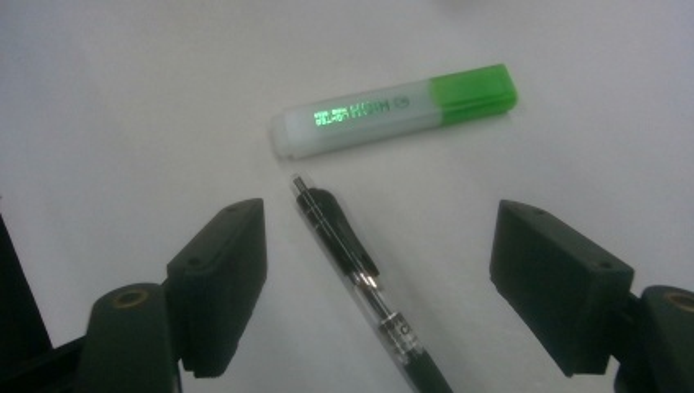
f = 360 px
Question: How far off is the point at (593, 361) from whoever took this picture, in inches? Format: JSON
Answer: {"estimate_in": 2.7}

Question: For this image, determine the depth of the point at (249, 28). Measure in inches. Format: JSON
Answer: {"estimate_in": 8.1}

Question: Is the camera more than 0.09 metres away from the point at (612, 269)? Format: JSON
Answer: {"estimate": false}

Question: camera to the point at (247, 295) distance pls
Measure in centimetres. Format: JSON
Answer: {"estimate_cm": 8.6}

